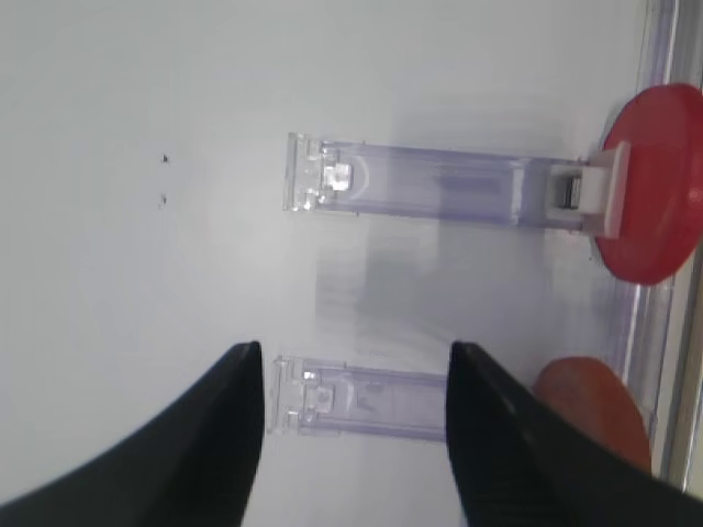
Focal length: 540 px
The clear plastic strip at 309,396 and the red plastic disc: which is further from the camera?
the clear plastic strip
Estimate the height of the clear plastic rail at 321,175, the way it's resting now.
about 4.7 cm
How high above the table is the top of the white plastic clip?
about 4.8 cm
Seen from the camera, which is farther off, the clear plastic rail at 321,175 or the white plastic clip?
the clear plastic rail
